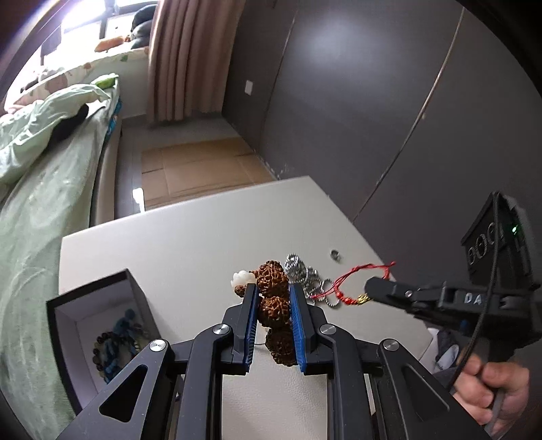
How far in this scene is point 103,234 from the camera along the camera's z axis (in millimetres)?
207

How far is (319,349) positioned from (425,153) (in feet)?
1.934

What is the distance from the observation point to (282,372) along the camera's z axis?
0.559 feet

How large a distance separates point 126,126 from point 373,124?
1.582 metres

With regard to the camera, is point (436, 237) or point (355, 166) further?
point (355, 166)

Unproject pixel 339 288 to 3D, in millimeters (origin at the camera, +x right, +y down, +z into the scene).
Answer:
(84, 66, 245)

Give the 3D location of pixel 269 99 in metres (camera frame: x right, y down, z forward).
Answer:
(-0.019, -0.709, 0.920)

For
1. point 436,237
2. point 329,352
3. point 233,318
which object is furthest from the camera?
point 436,237

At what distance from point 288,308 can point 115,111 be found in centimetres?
123.9

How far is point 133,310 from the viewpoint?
0.538ft

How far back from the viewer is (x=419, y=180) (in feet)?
1.523

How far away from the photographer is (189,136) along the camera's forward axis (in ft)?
3.892

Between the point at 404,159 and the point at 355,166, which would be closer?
the point at 404,159

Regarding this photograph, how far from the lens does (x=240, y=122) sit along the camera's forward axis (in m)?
1.248

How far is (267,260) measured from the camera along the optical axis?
249mm

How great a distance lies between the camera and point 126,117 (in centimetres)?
107.3

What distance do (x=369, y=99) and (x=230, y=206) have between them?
22.55 inches

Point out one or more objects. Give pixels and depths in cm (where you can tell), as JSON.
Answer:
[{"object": "bed", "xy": [51, 190]}, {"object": "rumpled light-green quilt", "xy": [30, 135]}, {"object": "white switch plate", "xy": [250, 87], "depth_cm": 102.9}, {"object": "white table", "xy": [190, 237], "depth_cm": 24.1}]
